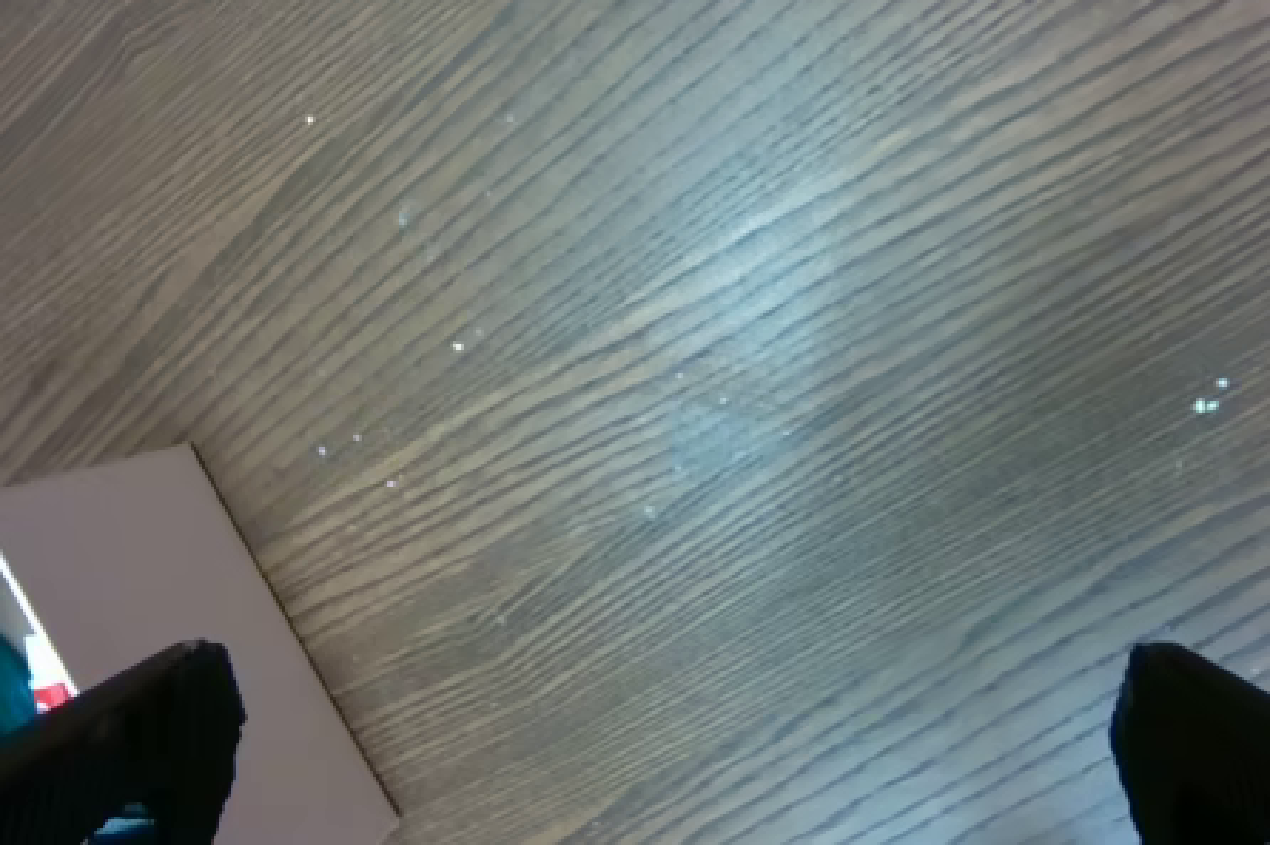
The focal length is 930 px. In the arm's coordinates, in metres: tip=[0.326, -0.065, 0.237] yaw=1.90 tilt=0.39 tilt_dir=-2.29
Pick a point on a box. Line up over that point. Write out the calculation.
Box: pixel (92, 559)
Where the gripper would land: (805, 392)
Offset right in the image ≈ -0.244 m
Offset up in the image ≈ -0.057 m
Image right, in the arm's axes = (cos(yaw), sin(yaw)) = (cos(1.90), sin(1.90)) = (-0.323, 0.946)
Image up, in the arm's axes = (-sin(yaw), cos(yaw)) = (-0.946, -0.323)
Move = offset right × image right + offset up × image up = -0.244 × (-0.323, 0.946) + (-0.057) × (-0.946, -0.323) = (0.133, -0.212) m
New position = tip + move = (0.326, -0.065) + (0.133, -0.212) = (0.459, -0.277) m
Distance to move = √(0.133² + (-0.212)²) = 0.250 m
Already lined up (within 0.02 m)? 0.250 ≥ 0.02, so no
